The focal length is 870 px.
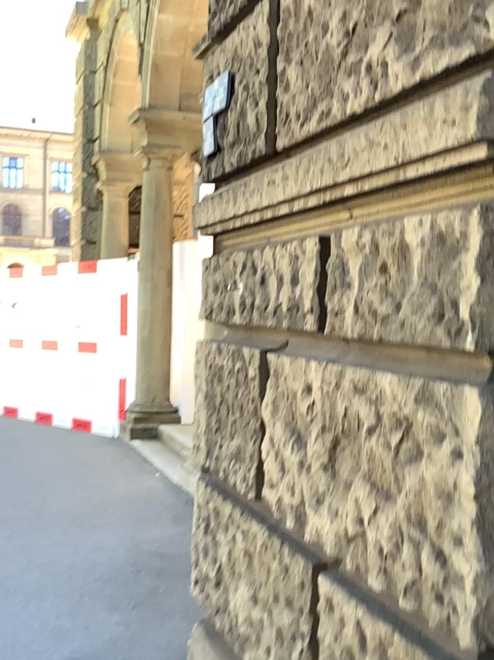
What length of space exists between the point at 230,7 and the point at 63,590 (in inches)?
121

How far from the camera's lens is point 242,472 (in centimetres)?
267

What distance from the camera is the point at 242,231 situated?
2640mm

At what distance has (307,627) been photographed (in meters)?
2.14

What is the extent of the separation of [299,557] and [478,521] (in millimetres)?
837

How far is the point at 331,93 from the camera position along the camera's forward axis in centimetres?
208

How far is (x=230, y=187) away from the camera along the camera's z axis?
2.78 meters

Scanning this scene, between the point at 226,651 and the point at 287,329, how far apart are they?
4.02ft

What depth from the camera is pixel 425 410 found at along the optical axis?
159 cm

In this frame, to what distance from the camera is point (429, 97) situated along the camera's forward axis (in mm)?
1631

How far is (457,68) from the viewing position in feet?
5.10

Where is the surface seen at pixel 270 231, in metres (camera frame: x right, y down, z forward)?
(0.07, -0.27, 2.44)

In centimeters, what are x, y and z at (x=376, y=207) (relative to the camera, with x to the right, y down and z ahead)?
(29, -27, 192)

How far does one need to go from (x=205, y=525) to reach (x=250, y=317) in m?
0.93

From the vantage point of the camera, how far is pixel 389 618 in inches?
68.7

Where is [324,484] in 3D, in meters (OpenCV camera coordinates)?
(0.18, 0.37, 2.06)
